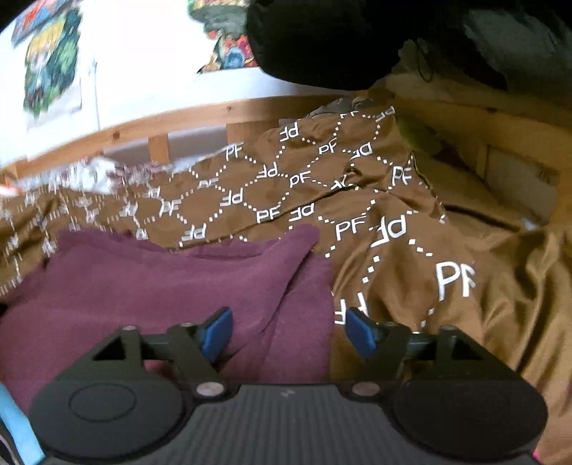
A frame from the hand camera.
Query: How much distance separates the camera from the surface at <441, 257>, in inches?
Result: 6.0 in.
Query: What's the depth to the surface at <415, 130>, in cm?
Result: The camera is 34.8 cm from the surface at <415, 130>.
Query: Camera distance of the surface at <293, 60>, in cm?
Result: It's about 30.0 cm away.
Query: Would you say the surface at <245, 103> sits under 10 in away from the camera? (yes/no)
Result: no
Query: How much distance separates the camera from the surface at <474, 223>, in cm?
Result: The depth is 22.1 cm.
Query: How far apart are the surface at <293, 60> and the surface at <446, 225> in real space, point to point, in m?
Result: approx 0.293 m
